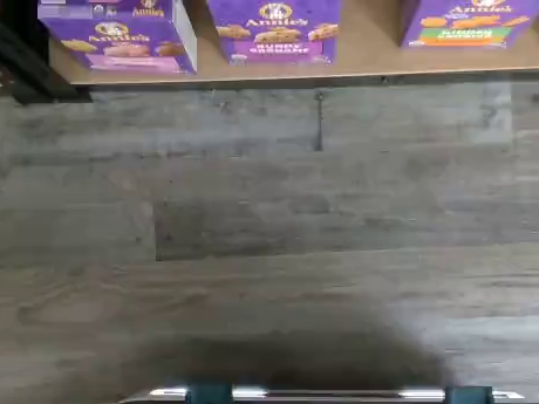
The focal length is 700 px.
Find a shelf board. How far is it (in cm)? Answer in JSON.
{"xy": [372, 52], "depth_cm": 91.8}
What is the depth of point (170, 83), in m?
0.985
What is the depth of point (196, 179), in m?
0.991
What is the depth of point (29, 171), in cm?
99.8
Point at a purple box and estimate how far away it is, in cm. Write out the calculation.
Pixel: (129, 35)
Edges: (55, 36), (195, 36)
Span in the image = 195 − 55 = 140 px
Real span ≈ 16.5 cm
Distance from the camera = focal length × real span ÷ span in the image = 700 × 16.5 ÷ 140 = 82.5 cm
